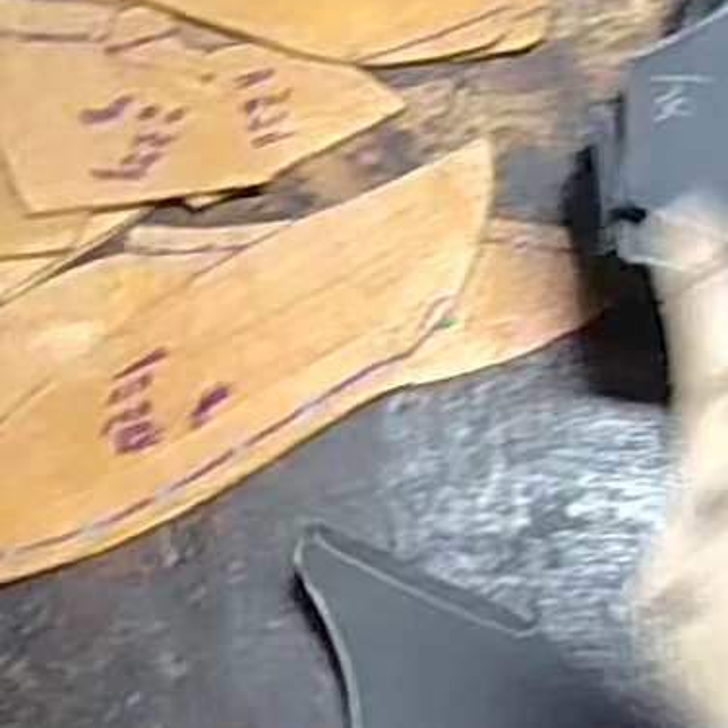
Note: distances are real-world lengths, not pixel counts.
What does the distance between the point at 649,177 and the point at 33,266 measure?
191mm

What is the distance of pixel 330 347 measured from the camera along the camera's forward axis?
14.47 inches

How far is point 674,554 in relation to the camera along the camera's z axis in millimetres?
245

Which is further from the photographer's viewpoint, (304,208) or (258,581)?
(304,208)

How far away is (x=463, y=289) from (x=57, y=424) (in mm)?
127

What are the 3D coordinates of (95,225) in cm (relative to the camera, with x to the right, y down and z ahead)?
(-8.4, -4.4, 39.0)

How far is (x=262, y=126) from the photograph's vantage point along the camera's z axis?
40.2 centimetres

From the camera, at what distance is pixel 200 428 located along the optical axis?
359 mm

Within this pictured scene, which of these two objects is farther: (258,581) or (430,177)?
(430,177)

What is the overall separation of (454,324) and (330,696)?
11.5 cm

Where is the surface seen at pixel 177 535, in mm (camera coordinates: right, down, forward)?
(-53, 48, 349)

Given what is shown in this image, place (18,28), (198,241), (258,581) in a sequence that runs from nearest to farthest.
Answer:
1. (258,581)
2. (198,241)
3. (18,28)

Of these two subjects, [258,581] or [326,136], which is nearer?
[258,581]

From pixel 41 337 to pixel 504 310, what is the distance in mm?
141

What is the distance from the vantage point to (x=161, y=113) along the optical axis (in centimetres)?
40.4

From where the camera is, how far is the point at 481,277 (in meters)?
0.376

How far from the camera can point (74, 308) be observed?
1.243ft

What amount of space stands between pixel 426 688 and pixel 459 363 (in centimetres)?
9.7

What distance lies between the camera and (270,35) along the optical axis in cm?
41.6

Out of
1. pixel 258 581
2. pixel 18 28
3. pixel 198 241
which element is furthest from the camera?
pixel 18 28

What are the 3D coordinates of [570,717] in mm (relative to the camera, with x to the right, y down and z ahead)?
(54, 93, 319)

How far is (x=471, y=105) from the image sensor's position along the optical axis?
406 mm

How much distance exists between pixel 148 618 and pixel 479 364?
4.71 inches
